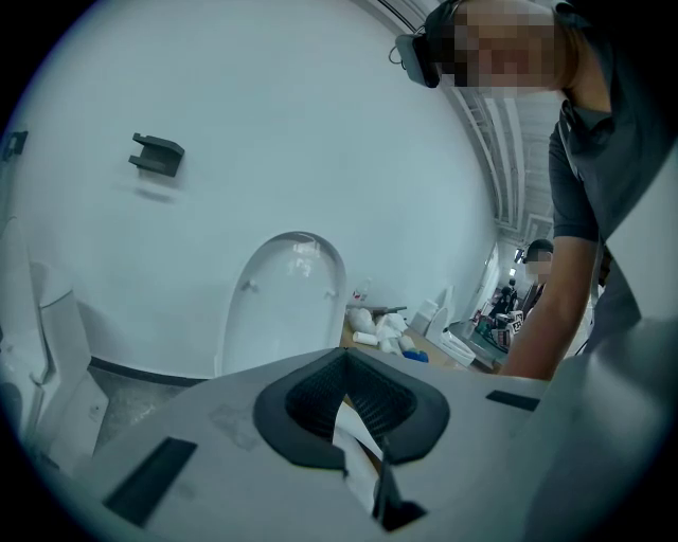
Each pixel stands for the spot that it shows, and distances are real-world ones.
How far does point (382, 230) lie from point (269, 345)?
2.527 feet

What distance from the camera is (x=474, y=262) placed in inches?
80.10

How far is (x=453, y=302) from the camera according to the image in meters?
1.769

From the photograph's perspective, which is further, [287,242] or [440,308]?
[440,308]

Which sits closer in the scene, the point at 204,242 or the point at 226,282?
the point at 204,242

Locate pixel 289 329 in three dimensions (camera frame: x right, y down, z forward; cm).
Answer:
(-15.7, 18.2, 46.4)

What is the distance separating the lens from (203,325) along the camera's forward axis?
0.548m

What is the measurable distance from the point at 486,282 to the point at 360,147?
434.8cm

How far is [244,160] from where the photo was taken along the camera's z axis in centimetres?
44.2

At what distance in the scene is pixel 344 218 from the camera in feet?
2.372

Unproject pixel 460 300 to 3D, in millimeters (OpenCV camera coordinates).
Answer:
(1942, 476, 2226)

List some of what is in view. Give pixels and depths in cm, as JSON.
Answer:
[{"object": "lid", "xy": [281, 308], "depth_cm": 43.7}]

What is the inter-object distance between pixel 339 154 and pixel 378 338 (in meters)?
0.815

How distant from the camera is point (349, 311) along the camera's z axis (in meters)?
0.761

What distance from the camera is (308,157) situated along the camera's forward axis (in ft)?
1.799

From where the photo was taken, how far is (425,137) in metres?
0.796

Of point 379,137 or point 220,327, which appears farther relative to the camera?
point 379,137

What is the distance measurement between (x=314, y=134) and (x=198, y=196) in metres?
0.488
